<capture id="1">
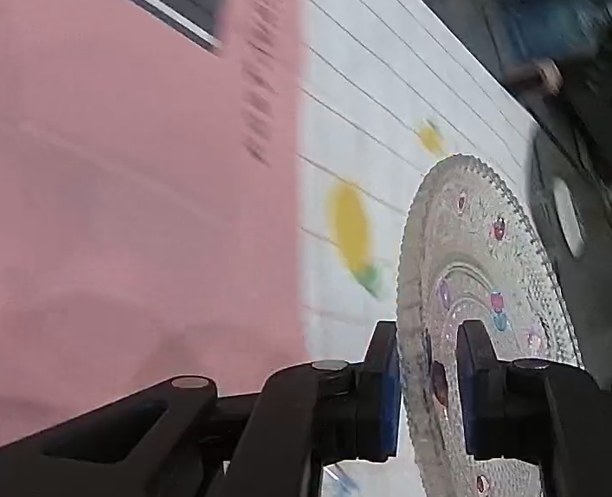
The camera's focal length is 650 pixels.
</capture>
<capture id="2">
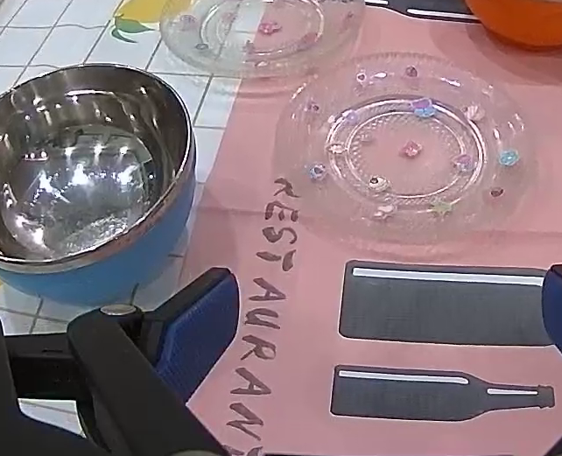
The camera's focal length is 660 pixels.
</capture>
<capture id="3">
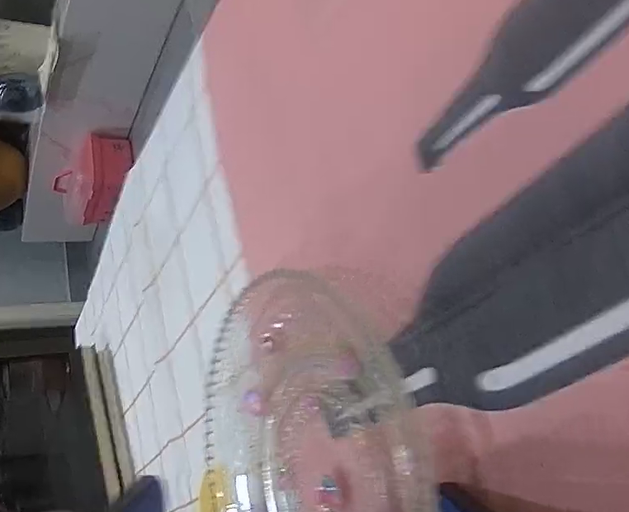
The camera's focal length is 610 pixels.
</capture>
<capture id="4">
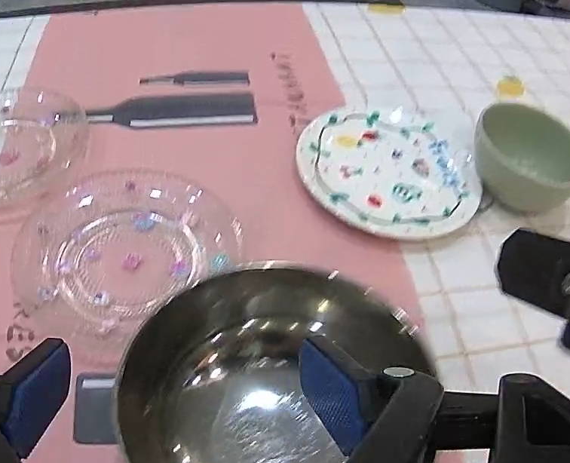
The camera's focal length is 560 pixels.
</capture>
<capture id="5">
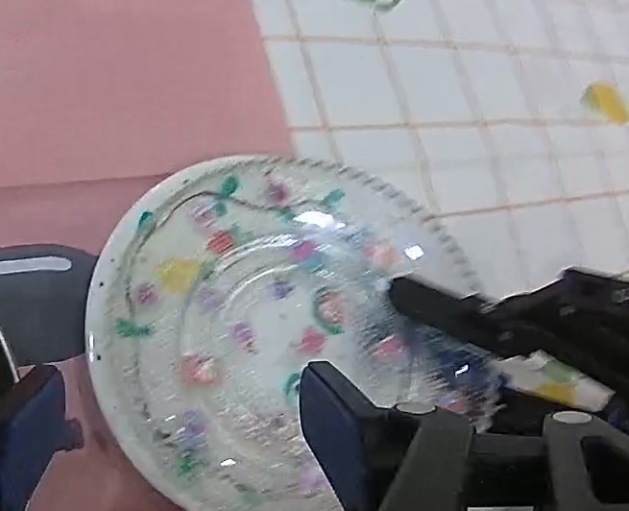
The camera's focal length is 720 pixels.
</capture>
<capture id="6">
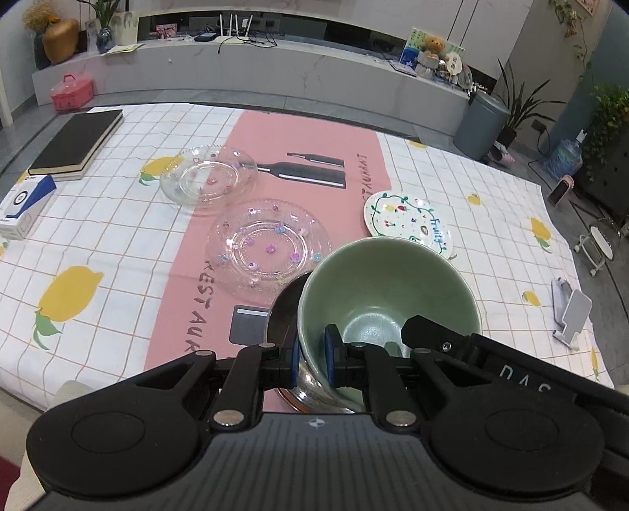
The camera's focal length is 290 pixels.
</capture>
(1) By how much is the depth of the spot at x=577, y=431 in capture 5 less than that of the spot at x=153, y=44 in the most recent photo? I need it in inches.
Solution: 42.1 inches
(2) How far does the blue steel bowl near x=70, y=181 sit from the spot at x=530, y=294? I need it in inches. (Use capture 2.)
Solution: 9.2 inches
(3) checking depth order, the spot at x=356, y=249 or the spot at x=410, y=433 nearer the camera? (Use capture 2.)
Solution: The spot at x=410, y=433
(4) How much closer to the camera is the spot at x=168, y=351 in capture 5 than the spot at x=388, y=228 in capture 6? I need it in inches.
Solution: 6.1 inches
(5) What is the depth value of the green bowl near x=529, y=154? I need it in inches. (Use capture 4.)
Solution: 17.0 inches
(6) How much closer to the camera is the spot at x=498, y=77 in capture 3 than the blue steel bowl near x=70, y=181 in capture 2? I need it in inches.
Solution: 7.2 inches
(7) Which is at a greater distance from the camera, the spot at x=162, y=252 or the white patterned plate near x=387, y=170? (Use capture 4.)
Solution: The white patterned plate near x=387, y=170
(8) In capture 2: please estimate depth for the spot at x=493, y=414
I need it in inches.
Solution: 10.5 inches
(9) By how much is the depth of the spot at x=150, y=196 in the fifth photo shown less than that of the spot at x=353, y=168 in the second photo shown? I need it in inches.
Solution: 4.1 inches
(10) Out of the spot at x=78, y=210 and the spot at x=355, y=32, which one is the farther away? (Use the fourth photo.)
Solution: The spot at x=355, y=32
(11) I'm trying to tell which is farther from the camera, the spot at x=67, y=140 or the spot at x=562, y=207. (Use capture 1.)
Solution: The spot at x=562, y=207
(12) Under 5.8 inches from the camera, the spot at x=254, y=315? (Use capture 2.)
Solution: Nope
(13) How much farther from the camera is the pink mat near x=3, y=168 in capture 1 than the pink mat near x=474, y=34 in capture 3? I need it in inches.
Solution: 3.0 inches
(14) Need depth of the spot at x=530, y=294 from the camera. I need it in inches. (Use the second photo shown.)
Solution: 11.8 inches
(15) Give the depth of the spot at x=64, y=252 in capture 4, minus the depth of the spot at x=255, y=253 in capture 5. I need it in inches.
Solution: 2.7 inches
